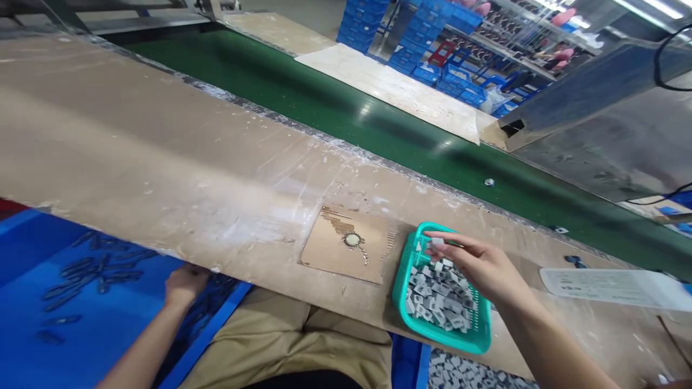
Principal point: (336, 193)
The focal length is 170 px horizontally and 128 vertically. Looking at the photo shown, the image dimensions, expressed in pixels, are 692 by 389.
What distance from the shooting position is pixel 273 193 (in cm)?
32.8

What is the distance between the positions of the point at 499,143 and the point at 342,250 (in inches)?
37.33

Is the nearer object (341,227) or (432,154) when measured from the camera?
(341,227)

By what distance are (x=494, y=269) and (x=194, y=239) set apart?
406 mm

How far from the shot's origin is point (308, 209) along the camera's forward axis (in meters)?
0.332

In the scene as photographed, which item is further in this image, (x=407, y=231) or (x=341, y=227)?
(x=407, y=231)

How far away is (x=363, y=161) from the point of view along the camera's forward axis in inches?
17.20

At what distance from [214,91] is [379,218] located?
1.829ft

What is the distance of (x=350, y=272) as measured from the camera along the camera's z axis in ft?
0.938

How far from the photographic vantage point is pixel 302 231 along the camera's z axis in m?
0.307

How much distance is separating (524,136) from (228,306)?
3.969ft

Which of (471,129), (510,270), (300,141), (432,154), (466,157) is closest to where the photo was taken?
(510,270)

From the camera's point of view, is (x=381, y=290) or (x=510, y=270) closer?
(x=510, y=270)

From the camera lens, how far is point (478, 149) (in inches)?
26.09

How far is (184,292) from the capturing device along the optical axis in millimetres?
312

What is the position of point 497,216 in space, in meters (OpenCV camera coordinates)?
(0.447, 0.083, 0.476)

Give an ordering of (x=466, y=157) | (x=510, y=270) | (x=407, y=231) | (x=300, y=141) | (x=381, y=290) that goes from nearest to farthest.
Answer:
(x=510, y=270) → (x=381, y=290) → (x=407, y=231) → (x=300, y=141) → (x=466, y=157)

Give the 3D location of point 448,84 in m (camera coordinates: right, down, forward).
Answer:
(1.592, -2.078, 2.438)

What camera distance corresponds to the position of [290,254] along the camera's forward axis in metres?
0.282

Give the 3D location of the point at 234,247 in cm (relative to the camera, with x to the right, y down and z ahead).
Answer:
(-15.7, 10.8, 26.5)

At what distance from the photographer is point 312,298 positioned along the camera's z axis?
25.6 centimetres

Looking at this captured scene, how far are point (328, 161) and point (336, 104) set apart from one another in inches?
11.88

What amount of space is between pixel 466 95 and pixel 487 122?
2419 millimetres
